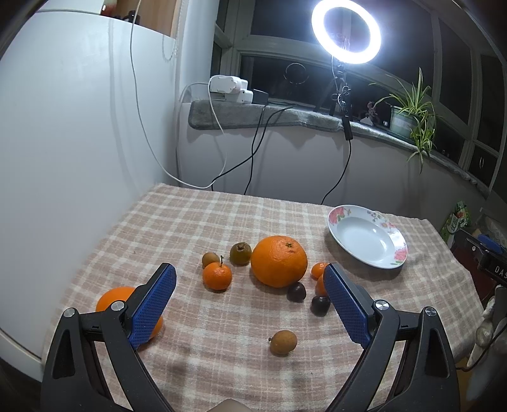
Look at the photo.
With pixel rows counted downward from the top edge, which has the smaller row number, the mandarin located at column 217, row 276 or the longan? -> the mandarin
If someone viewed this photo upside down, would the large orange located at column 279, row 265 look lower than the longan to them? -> yes
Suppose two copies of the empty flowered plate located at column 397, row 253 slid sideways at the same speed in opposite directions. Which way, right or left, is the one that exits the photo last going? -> left
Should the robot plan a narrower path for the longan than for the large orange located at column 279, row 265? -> yes
